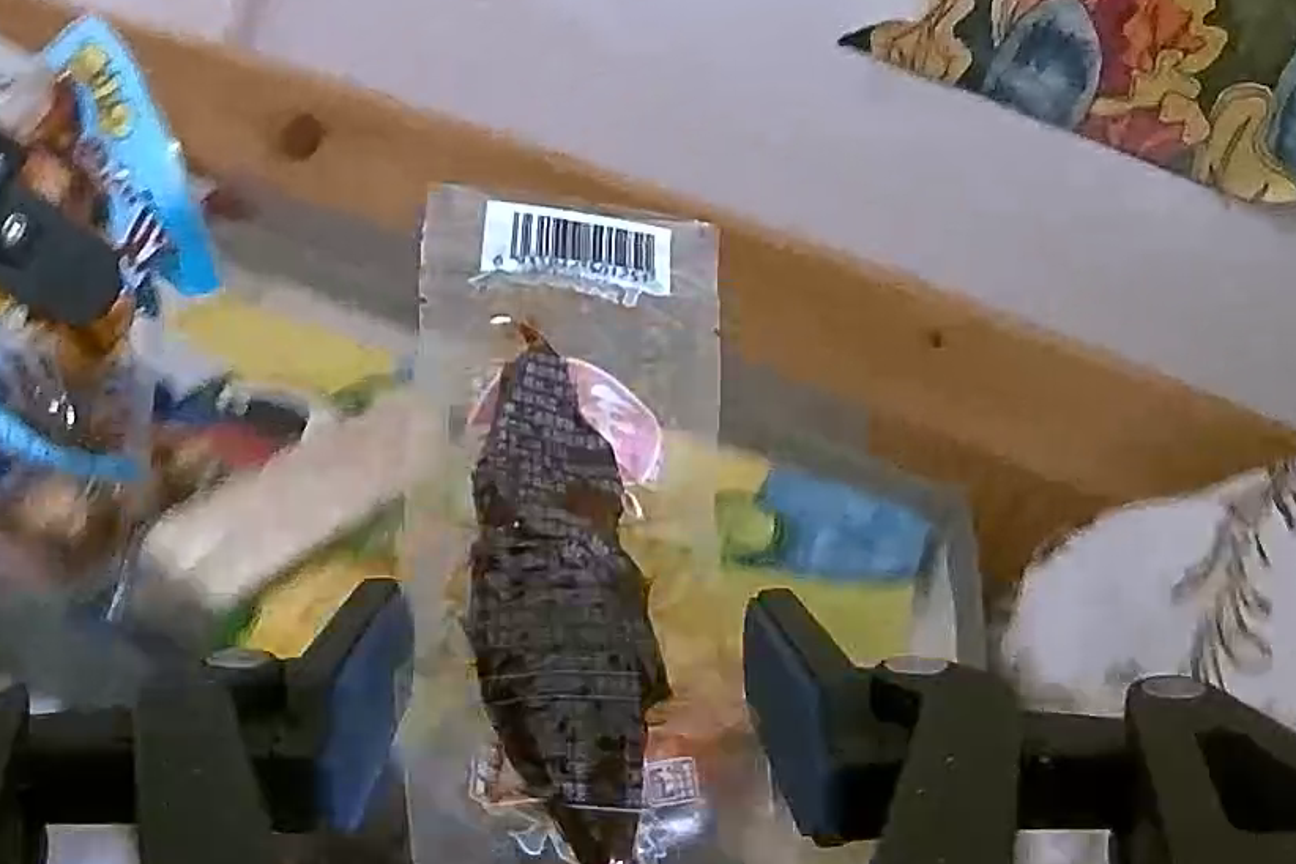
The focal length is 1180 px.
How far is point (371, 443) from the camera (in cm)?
36.9
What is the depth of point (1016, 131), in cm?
50.4
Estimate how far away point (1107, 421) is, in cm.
43.8
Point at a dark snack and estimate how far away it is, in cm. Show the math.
Pixel: (562, 636)
Edges: (470, 642), (646, 601)
Apparent size = sqrt((646 - 470)^2 + (642 - 601)^2) = 181 px
True size: about 2.2 cm
Distance from the camera = focal length * true size / apparent size = 1180 * 2.2 / 181 = 14.3 cm
